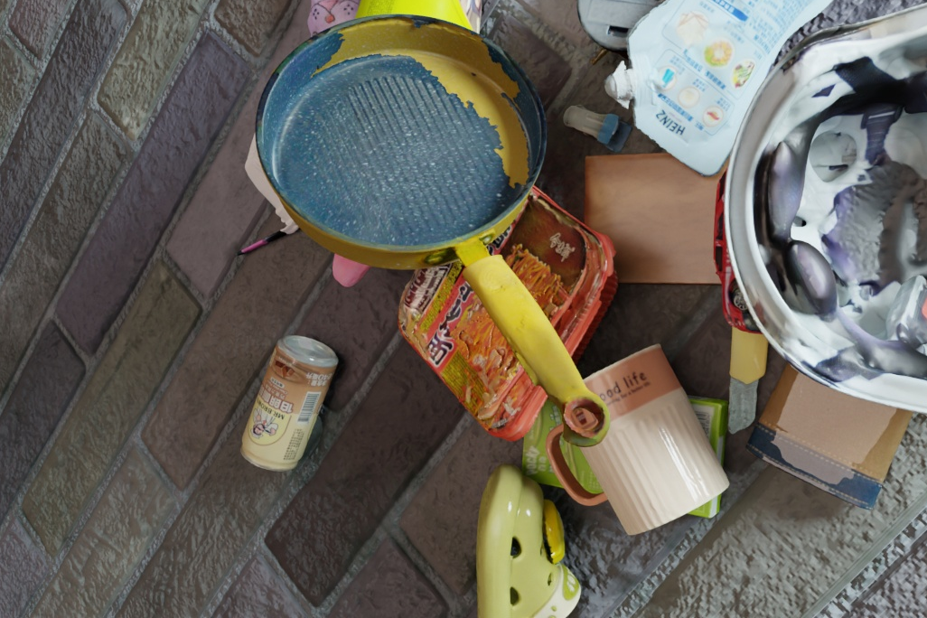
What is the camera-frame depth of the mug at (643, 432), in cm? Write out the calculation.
Edges: (592, 374), (667, 523)
Real size across the view ~ 11.7 cm
Size in pixels = sqrt((667 - 592)**2 + (523 - 374)**2) = 167 px
Focal length ~ 830 px
Depth = focal length * real size / size in pixels = 830 * 11.7 / 167 = 58.1 cm
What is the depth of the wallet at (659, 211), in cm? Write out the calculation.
Edges: (584, 218), (714, 218)
Real size across the view ~ 9.9 cm
Size in pixels = 714 - 584 = 130 px
Depth = focal length * real size / size in pixels = 830 * 9.9 / 130 = 63.2 cm
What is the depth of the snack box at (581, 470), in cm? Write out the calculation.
Edges: (522, 442), (724, 458)
Real size across the view ~ 15.5 cm
Size in pixels = sqrt((724 - 522)**2 + (458 - 442)**2) = 203 px
Depth = focal length * real size / size in pixels = 830 * 15.5 / 203 = 63.4 cm
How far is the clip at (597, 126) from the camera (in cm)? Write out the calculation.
Edges: (567, 107), (626, 140)
Real size across the view ~ 5.3 cm
Size in pixels = sqrt((626 - 567)**2 + (140 - 107)**2) = 68 px
Depth = focal length * real size / size in pixels = 830 * 5.3 / 68 = 64.7 cm
